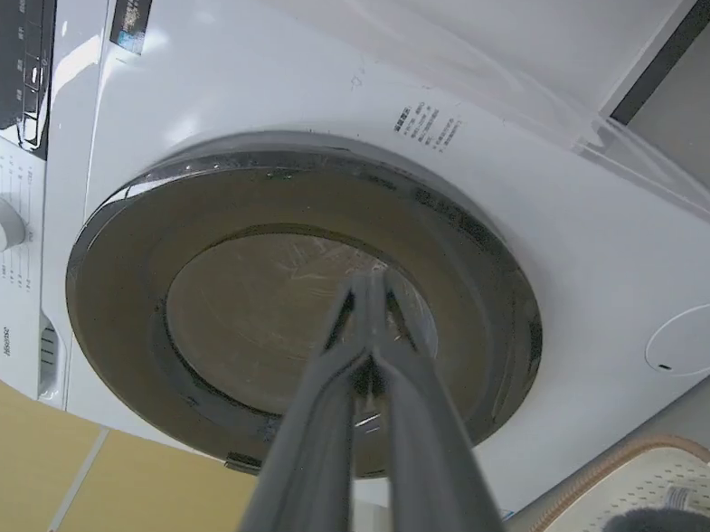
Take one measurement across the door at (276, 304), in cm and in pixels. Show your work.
Actual span: about 45.0 cm
Endpoints: (73, 327), (525, 277)
Apparent span = sqrt((525 - 73)^2 + (327 - 277)^2) = 455 px
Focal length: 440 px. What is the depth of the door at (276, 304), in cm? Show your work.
Depth = focal length * actual span / apparent span = 440 * 45.0 / 455 = 43.5 cm
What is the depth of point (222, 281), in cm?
50.4
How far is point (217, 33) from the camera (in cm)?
31.9
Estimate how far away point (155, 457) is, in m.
1.124
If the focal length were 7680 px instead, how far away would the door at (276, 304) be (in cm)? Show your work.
Depth = focal length * actual span / apparent span = 7680 * 45.0 / 455 = 759.6 cm
